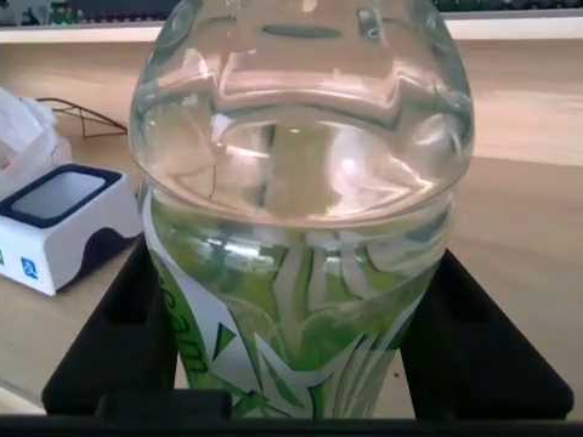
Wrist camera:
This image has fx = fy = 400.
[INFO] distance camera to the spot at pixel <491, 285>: 33.1 cm
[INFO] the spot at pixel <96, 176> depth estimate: 37.1 cm
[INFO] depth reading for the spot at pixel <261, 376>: 8.3 cm
